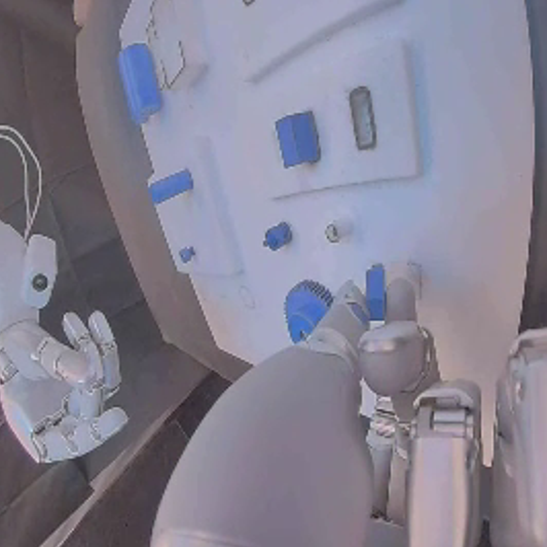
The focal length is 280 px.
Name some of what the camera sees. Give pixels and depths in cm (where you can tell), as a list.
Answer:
- blue gear [307,311]: 20.7 cm
- peg [375,293]

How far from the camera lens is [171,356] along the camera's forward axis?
1.406 meters

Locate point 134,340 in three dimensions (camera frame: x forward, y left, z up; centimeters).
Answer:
(128.0, 68.4, -22.6)

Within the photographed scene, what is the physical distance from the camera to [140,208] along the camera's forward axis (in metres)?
0.498

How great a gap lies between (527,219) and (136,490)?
4.368ft

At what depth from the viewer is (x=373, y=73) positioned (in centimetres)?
11.8

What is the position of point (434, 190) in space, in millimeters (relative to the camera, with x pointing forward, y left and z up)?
(118, -74, 36)

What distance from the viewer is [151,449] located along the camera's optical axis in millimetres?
1166

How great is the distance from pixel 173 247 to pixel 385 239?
292 mm

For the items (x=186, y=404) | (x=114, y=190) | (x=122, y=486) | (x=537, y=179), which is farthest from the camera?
(x=186, y=404)

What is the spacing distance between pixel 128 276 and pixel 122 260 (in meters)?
0.064

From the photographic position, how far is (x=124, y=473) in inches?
41.60

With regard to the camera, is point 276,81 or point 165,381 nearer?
point 276,81

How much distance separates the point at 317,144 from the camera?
0.502 feet

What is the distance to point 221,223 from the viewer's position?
0.260 metres

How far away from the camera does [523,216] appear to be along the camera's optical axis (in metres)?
0.088

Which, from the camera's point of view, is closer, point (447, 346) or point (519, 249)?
point (519, 249)

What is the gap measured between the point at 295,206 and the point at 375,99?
86 millimetres
